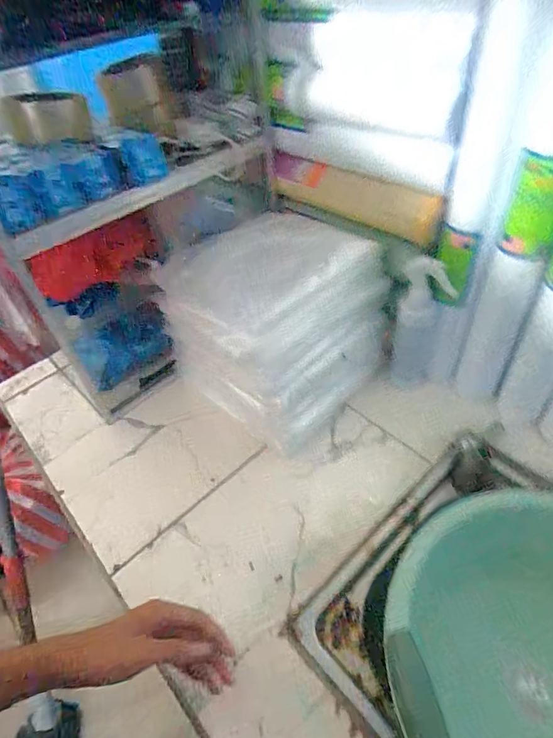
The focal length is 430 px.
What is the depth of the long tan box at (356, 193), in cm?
65.8
